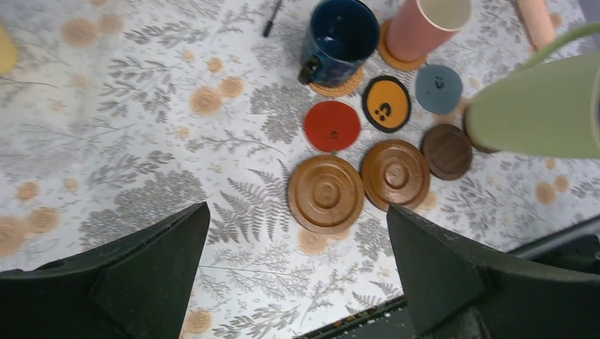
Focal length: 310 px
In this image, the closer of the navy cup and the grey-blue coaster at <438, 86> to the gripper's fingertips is the navy cup.
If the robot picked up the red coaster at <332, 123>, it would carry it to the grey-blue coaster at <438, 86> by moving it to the right in the frame.
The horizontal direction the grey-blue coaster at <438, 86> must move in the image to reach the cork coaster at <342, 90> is left.
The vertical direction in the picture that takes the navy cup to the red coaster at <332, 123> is down.
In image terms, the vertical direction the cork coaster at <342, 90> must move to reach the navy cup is up.
